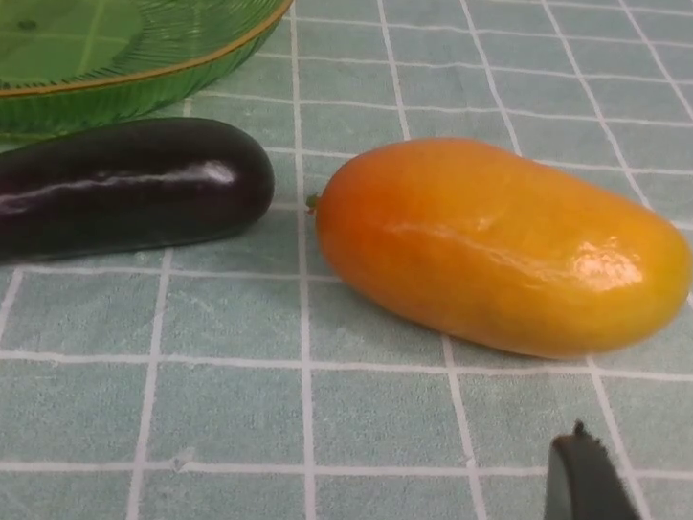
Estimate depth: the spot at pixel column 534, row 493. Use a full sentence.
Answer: The camera depth at the spot at pixel column 534, row 493 is 252 millimetres.
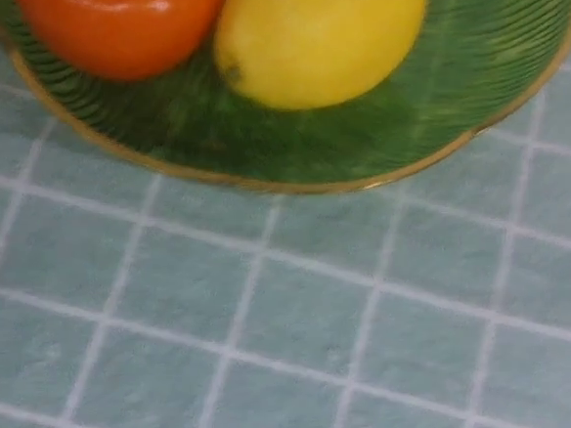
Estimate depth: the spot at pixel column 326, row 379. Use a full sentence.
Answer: The camera depth at the spot at pixel column 326, row 379 is 332 millimetres.
